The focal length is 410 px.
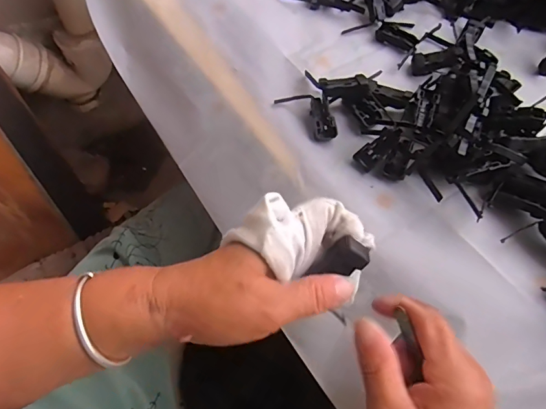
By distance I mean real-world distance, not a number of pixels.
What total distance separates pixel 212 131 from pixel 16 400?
264 mm

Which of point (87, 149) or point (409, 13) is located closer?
point (409, 13)

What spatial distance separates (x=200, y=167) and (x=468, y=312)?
0.261 m

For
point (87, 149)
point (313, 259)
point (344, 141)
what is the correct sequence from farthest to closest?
point (87, 149) → point (344, 141) → point (313, 259)

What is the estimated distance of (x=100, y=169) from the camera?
866 millimetres

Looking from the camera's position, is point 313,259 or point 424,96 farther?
point 424,96

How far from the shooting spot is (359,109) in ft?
1.298

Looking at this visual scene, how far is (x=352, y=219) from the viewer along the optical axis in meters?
0.255

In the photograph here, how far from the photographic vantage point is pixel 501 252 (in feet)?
1.104

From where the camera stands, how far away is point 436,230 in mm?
347

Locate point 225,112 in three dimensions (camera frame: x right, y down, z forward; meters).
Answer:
(-0.047, -0.091, 0.402)

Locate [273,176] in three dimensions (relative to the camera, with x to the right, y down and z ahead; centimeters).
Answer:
(0.1, -2.5, 36.6)

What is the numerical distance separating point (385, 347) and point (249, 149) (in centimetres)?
21.6

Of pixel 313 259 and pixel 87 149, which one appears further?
pixel 87 149

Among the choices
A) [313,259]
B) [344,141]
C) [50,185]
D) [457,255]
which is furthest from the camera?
[50,185]

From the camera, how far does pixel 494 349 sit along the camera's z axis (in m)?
0.294

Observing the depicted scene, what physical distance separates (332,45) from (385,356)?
34.5 centimetres

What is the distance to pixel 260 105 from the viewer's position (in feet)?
1.297

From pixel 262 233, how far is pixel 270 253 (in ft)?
0.038

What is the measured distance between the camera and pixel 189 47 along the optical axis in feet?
1.434

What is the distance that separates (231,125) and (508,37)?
335 millimetres

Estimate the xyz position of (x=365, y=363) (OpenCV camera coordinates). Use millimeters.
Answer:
(53, 90, 233)

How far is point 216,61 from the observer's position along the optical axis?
420 mm
